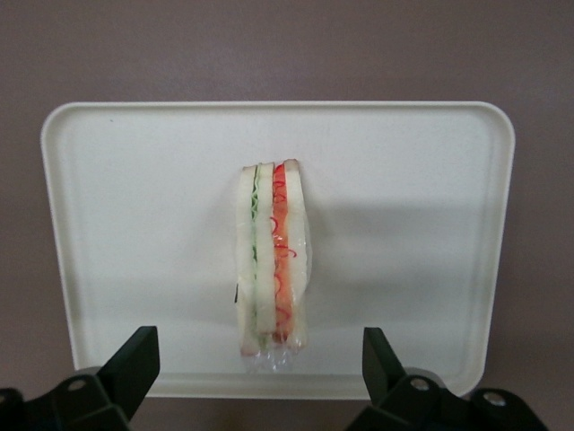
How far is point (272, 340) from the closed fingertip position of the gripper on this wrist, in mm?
51

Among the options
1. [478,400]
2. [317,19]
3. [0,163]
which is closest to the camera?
[478,400]

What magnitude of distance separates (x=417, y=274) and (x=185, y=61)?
0.262 m

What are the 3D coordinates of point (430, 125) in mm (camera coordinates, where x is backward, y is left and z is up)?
(-278, -113, 76)

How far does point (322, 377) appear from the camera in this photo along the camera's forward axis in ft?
1.075

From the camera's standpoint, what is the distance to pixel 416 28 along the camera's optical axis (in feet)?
0.868

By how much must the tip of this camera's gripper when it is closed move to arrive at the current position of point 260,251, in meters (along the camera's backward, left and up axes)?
(-0.067, 0.007, 0.032)

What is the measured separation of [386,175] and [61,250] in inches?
11.30

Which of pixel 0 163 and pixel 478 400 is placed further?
pixel 0 163

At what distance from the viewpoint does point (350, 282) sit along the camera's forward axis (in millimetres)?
307

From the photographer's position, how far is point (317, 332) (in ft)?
1.043

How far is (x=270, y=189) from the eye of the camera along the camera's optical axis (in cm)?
26.7

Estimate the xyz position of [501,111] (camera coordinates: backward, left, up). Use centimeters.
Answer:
(-27.1, -16.7, 8.5)

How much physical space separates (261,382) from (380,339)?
0.765ft

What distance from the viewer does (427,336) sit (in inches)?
12.44

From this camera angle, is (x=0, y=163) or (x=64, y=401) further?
(x=0, y=163)

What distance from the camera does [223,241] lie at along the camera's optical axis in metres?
0.302

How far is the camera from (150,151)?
287 millimetres

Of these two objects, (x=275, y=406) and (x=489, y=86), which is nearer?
(x=489, y=86)

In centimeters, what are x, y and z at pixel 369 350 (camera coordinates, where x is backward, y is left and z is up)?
(-13.6, -3.1, -5.1)

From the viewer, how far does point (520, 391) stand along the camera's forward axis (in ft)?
1.070

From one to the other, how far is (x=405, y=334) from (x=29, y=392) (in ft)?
1.204

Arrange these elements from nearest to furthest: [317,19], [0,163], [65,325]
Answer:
[317,19], [0,163], [65,325]

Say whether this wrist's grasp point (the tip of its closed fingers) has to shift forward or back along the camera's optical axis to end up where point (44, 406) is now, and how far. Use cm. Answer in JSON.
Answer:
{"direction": "back", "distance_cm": 6.3}

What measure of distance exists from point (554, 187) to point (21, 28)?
0.446 m

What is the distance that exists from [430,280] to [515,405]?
0.221m

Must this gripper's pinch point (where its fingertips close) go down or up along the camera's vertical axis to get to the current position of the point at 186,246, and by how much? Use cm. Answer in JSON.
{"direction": "up", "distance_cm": 2.9}
